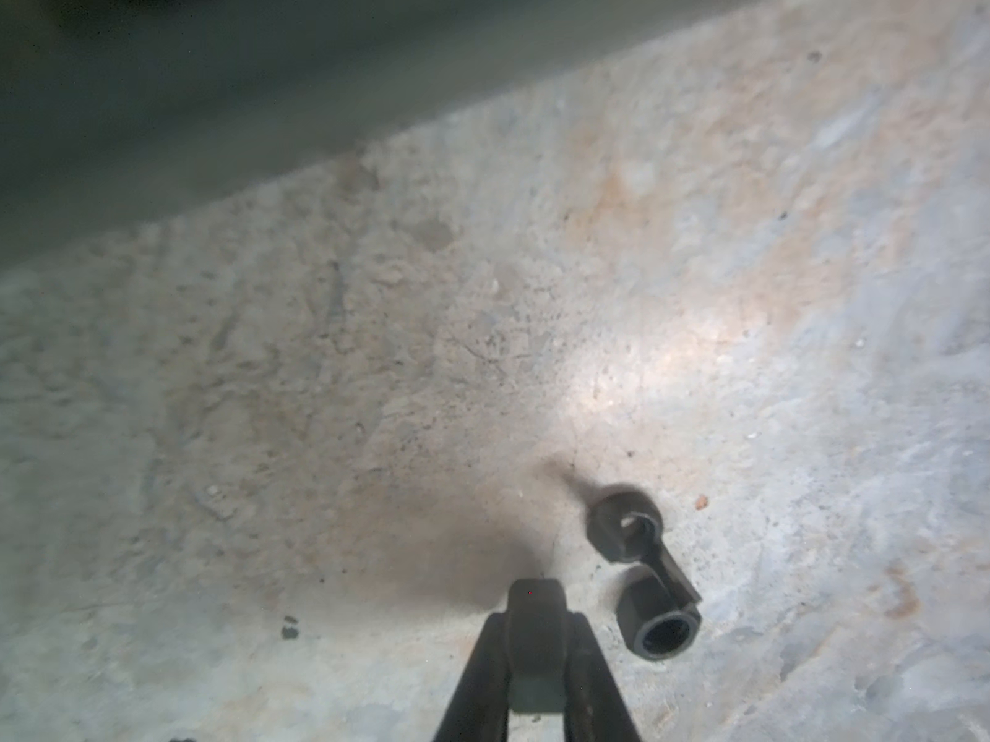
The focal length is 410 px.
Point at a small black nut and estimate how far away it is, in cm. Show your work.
Position in the image: (659, 627)
Edge pixels: (621, 596), (687, 648)
Size in pixels = √((687 - 621)² + (648 - 596)²) = 84 px
Real size ≈ 2.1 cm
Depth = focal length · real size / size in pixels = 410 · 2.1 / 84 = 10.2 cm
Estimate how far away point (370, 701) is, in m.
0.11
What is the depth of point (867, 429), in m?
0.10
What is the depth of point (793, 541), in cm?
11.1
